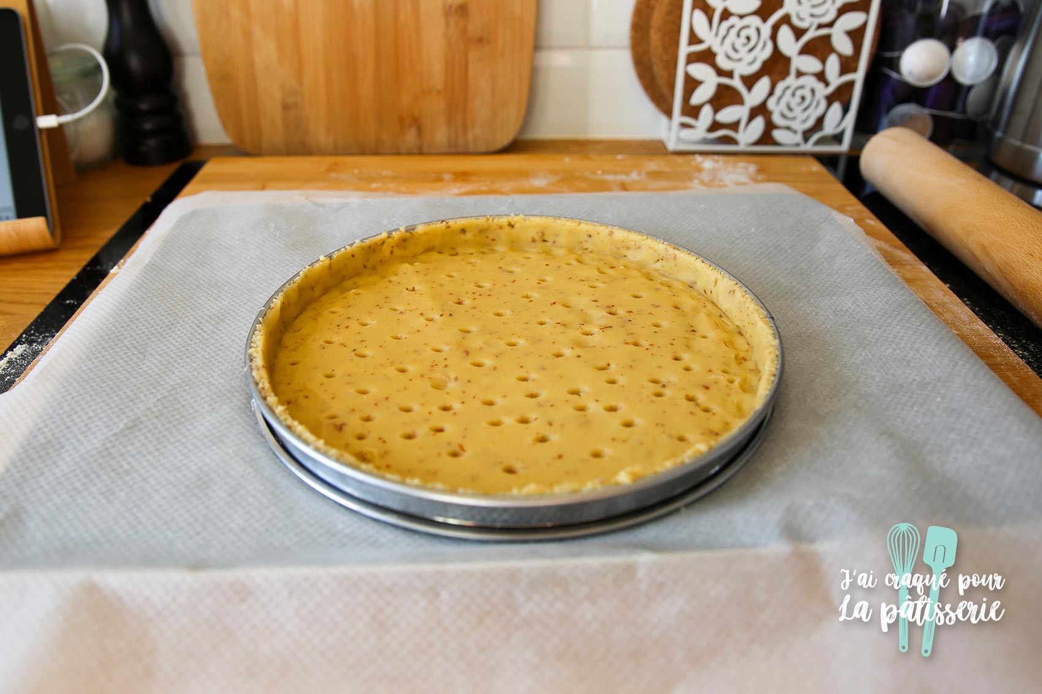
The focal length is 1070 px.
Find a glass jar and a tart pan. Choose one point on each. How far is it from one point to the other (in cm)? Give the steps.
Glass jar: pixel (76, 98), depth ≈ 84.5 cm
Tart pan: pixel (507, 503), depth ≈ 42.2 cm
Gap in the image plane ≈ 43.2 cm
Depth gap = 84.5 − 42.2 = 42.3 cm
Total distance = √(gap in the image plane² + depth gap²) = √(43.2² + 42.3²) = 60.5 cm
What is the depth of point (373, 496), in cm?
44.8
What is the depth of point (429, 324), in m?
0.57
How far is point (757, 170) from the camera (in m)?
0.82
